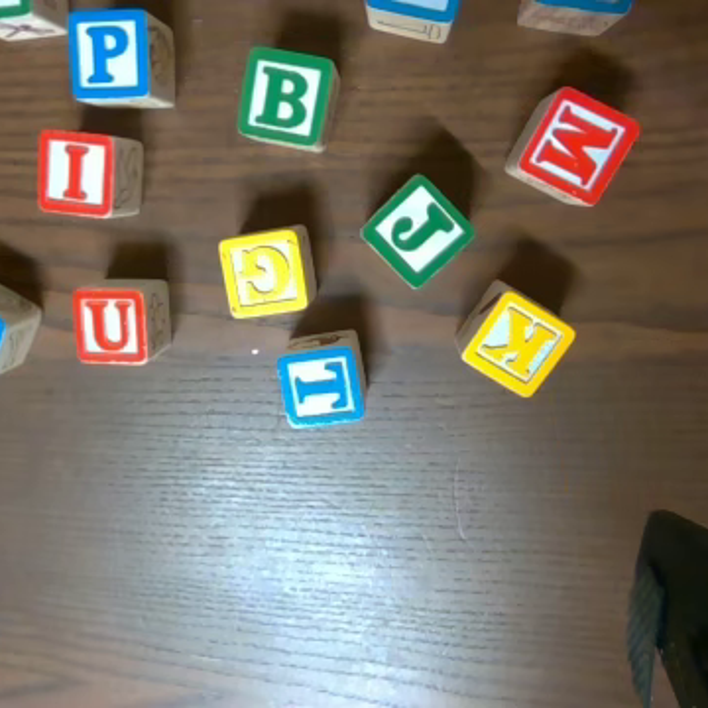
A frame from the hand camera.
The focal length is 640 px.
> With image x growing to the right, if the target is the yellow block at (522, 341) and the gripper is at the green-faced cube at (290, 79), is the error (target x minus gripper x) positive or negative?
positive
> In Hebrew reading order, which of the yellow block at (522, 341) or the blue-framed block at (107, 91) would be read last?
the blue-framed block
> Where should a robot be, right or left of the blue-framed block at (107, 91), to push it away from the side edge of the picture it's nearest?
left
